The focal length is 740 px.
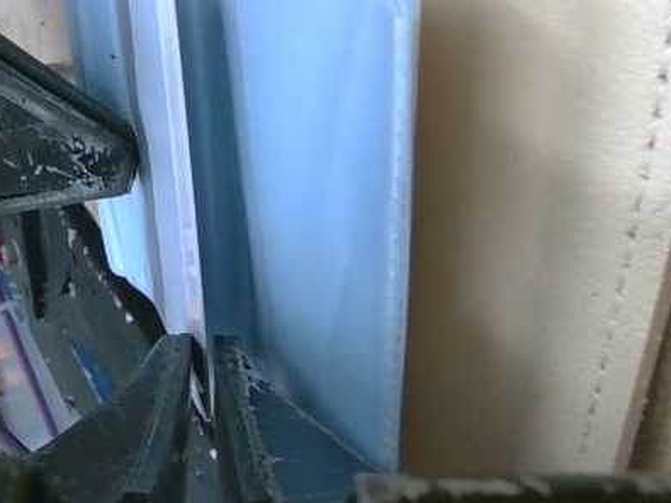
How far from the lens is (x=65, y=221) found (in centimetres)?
26.3

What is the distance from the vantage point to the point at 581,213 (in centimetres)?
8.1

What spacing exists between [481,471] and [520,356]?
23 mm

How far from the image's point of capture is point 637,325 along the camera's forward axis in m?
0.080

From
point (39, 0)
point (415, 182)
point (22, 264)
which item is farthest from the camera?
point (22, 264)

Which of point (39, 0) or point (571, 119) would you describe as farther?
point (39, 0)

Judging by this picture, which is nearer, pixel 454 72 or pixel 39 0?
pixel 454 72

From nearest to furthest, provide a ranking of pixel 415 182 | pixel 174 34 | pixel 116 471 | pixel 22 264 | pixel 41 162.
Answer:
pixel 116 471 → pixel 415 182 → pixel 174 34 → pixel 41 162 → pixel 22 264

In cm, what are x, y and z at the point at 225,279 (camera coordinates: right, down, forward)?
(-2.1, 0.5, 14.0)

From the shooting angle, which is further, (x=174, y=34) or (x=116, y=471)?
(x=174, y=34)

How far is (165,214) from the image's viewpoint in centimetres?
15.1

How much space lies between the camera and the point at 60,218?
0.878ft

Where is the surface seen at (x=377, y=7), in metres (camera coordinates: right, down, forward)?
(0.005, -0.029, 0.088)

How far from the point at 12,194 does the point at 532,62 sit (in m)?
0.117

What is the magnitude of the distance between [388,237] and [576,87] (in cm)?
3.1

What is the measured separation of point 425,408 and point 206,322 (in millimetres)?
46

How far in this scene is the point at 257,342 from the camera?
145 millimetres

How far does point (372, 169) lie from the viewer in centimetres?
9.8

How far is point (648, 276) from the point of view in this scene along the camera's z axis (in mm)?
77

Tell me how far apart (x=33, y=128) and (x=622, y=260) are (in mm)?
118

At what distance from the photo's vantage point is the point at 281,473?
7.8cm

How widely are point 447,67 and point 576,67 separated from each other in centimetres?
1.8

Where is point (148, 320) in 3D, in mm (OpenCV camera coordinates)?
(-58, 21, 221)
